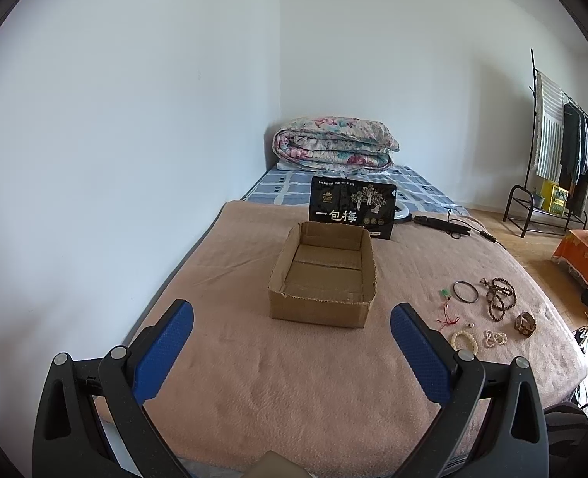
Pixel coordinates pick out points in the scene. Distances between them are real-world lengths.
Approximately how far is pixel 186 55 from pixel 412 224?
2.715 feet

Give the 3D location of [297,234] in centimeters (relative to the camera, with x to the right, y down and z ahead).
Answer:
(0.8, -1.0, 57.1)

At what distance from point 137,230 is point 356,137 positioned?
1.208 metres

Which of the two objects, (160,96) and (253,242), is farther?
(253,242)

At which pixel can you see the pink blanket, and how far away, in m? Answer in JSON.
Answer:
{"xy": [289, 377], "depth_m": 0.294}

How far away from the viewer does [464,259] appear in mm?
538

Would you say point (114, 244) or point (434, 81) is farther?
point (434, 81)

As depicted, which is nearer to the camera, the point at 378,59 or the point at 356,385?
the point at 356,385

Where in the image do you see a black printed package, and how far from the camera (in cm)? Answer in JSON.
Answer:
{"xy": [352, 207], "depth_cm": 63.4}

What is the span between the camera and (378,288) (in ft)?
1.502

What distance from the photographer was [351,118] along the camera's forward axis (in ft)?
4.129

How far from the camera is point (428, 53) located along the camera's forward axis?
4.074ft

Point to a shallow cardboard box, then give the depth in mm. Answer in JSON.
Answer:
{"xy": [322, 279], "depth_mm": 478}

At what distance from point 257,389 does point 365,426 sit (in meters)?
0.154

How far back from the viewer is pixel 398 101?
1.503 meters

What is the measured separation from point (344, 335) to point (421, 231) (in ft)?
1.617

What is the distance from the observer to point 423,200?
3.230 ft

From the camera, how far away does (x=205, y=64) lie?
1.647 ft

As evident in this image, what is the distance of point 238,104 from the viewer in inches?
31.59

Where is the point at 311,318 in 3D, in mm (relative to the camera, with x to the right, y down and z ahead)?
(28, 127, 370)
